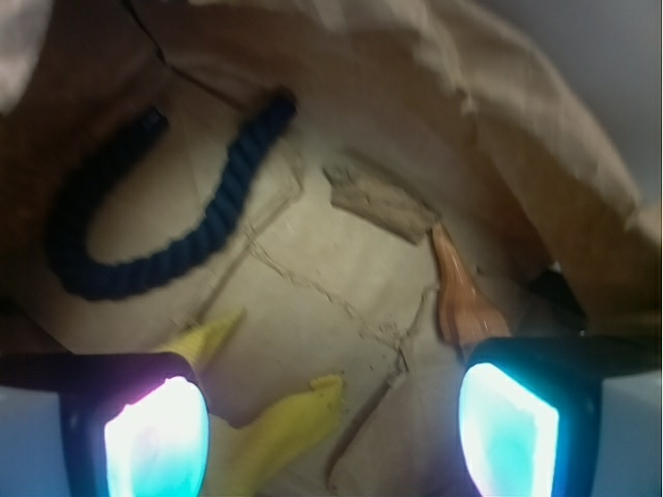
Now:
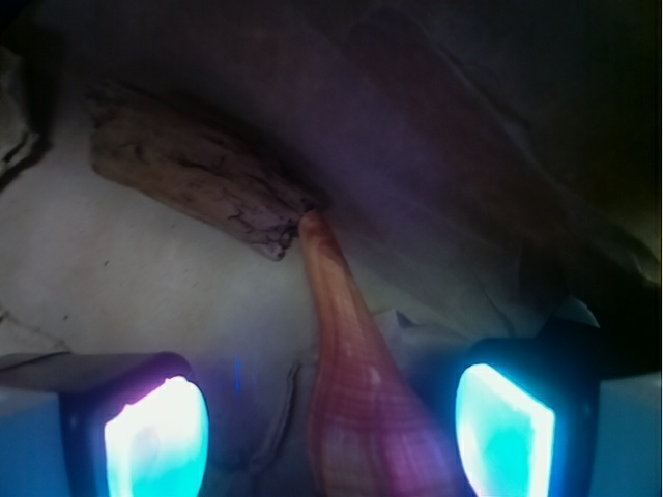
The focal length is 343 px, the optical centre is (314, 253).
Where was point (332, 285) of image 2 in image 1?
[450, 254]
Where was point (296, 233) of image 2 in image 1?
[430, 231]
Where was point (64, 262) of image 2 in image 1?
[319, 247]
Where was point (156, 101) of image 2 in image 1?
[369, 173]
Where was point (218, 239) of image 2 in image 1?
[389, 235]
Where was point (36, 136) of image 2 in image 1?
[298, 185]
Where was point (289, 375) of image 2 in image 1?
[425, 296]
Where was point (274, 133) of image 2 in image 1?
[416, 184]
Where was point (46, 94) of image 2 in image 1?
[299, 162]
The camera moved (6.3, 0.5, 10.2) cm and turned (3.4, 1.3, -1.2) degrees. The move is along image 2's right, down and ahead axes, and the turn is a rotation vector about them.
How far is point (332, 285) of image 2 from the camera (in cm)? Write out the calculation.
Same point in image 1: (450, 254)
Lens distortion: small
Without the rotation = (450, 254) rotated by (-3.4, -1.3, 1.2) degrees = (441, 277)
Disparity in x = 441 − 332 = 109 px
Pixels from centre = 441 − 314 = 127 px
Depth = (focal length × move right − pixels from centre × move ahead) ÷ disparity = (343 × 6.3 − 127 × 10.2) ÷ 109 = (2160.9 − 1295.4) ÷ 109 = 865.5 ÷ 109 = 7.9 cm
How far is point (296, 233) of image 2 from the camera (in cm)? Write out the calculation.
Same point in image 1: (430, 231)
Lens distortion: small
Without the rotation = (430, 231) rotated by (-3.4, -1.3, 1.2) degrees = (421, 254)
Disparity in x = 421 − 296 = 125 px
Pixels from centre = 421 − 314 = 107 px
Depth = (focal length × move right − pixels from centre × move ahead) ÷ disparity = (343 × 6.3 − 107 × 10.2) ÷ 125 = (2160.9 − 1091.4) ÷ 125 = 1069.5 ÷ 125 = 8.6 cm
